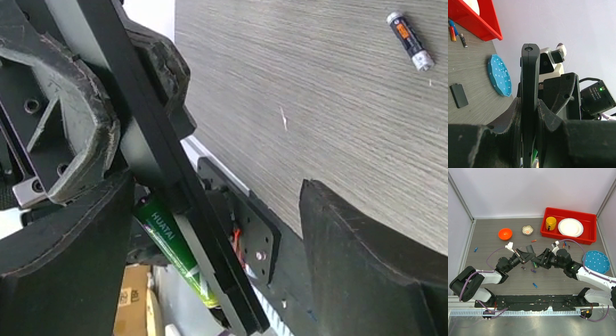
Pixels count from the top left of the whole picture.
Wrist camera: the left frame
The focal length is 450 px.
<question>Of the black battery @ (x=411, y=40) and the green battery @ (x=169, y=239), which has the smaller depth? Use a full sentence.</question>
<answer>Between the black battery @ (x=411, y=40) and the green battery @ (x=169, y=239), the one that comes first in depth is the green battery.</answer>
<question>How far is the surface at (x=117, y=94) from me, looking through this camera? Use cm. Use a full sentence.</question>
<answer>From the look of it, the surface at (x=117, y=94) is 12 centimetres from the camera.</answer>
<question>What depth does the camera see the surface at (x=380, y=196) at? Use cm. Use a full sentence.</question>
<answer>The z-distance from the camera to the surface at (x=380, y=196) is 32 centimetres.</answer>
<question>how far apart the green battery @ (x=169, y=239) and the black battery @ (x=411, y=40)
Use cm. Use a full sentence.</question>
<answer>Measured point to point, the green battery @ (x=169, y=239) and the black battery @ (x=411, y=40) are 20 centimetres apart.</answer>
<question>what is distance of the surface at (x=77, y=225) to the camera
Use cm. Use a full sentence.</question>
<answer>The range from the camera to the surface at (x=77, y=225) is 10 centimetres.</answer>
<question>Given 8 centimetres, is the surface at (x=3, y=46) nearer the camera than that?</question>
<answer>no</answer>
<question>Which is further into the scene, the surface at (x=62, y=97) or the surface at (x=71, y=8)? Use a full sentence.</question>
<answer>Of the surface at (x=62, y=97) and the surface at (x=71, y=8), the one sitting further away is the surface at (x=62, y=97).</answer>
